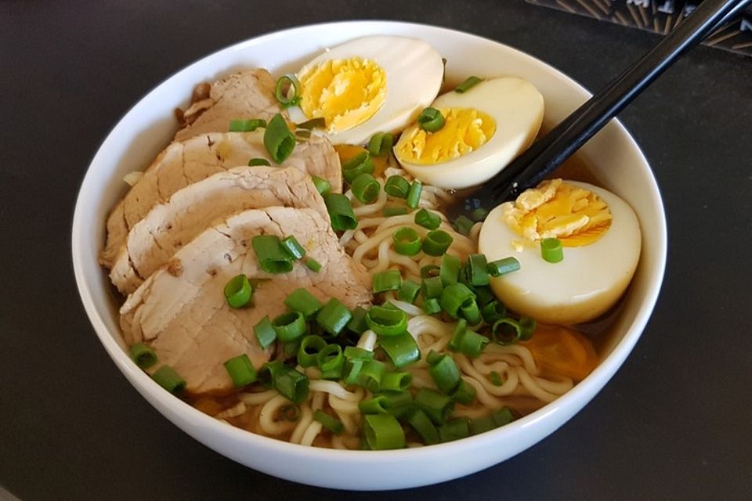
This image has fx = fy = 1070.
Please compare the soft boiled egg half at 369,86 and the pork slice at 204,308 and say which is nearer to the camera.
the pork slice

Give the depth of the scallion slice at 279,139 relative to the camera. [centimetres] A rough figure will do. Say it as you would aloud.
thirty-seven centimetres

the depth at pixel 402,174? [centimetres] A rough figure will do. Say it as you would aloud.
thirty-nine centimetres

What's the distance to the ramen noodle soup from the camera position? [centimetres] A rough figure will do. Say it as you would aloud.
thirty-eight centimetres

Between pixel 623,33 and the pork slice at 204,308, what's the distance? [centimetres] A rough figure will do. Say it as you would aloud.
twenty-five centimetres

